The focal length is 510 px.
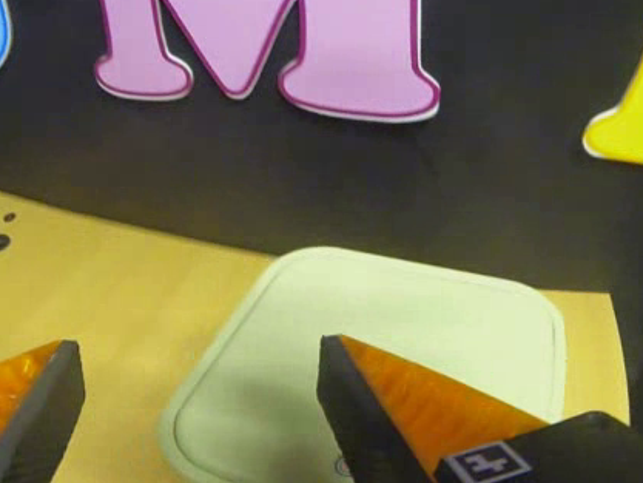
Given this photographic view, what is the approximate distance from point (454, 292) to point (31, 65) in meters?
0.530

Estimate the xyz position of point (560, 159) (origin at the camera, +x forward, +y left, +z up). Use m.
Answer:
(0.467, -0.250, 0.078)

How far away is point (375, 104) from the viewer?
455 millimetres

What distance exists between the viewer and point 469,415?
0.115 metres

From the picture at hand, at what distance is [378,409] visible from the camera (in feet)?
0.400

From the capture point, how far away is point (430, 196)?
1.809 feet

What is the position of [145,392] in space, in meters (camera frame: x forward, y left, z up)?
(0.528, 0.186, -0.204)

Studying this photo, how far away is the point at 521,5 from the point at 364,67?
0.518 feet

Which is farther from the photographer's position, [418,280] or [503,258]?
[503,258]

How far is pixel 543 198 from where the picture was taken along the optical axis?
51.5cm

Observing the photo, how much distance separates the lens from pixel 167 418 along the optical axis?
234 millimetres

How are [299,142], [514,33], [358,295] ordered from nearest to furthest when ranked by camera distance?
[358,295], [514,33], [299,142]

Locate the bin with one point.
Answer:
(384, 331)

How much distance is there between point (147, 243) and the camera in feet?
2.496

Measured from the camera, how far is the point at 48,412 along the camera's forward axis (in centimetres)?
10.9

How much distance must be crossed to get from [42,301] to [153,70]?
0.412 meters

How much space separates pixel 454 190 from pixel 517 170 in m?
0.076

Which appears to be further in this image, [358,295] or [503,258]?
[503,258]
